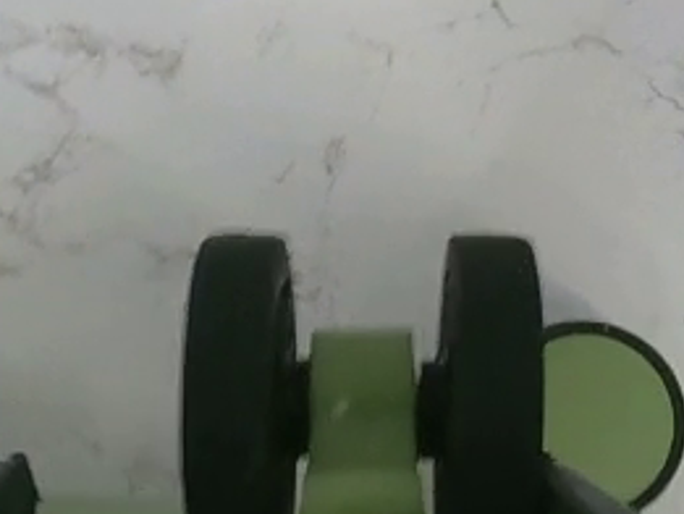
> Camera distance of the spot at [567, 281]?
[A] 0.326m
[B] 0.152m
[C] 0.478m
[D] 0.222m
A
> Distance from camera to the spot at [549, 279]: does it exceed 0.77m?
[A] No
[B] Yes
A
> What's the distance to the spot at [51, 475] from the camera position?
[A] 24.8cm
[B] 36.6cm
B
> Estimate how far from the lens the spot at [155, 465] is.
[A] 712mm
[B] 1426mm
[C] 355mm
C
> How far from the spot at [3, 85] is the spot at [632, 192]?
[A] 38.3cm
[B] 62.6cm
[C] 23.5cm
C
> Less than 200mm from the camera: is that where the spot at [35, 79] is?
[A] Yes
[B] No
B
